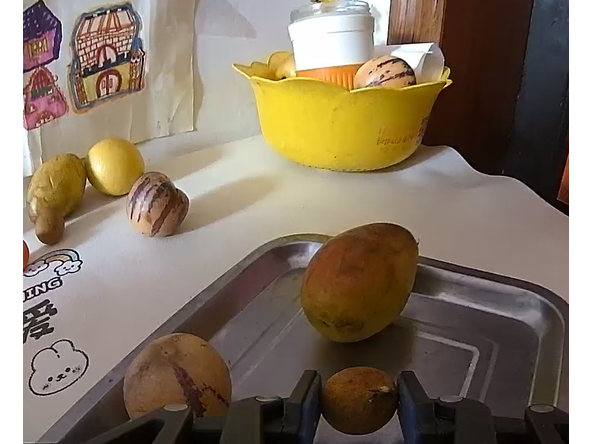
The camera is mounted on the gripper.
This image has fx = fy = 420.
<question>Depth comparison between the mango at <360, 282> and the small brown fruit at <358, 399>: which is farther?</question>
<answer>the mango</answer>
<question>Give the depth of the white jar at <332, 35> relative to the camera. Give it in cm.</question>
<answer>about 35 cm</answer>
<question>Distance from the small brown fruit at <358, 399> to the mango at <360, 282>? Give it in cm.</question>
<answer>about 7 cm</answer>
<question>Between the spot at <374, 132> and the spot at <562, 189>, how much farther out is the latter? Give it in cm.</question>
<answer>about 20 cm</answer>
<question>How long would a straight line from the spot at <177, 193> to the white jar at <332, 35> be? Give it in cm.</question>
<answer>about 20 cm</answer>
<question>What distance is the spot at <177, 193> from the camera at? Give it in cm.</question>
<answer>about 30 cm</answer>
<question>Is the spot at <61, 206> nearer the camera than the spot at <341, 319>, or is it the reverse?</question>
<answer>the spot at <341, 319></answer>
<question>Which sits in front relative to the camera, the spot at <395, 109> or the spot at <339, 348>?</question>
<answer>the spot at <339, 348></answer>
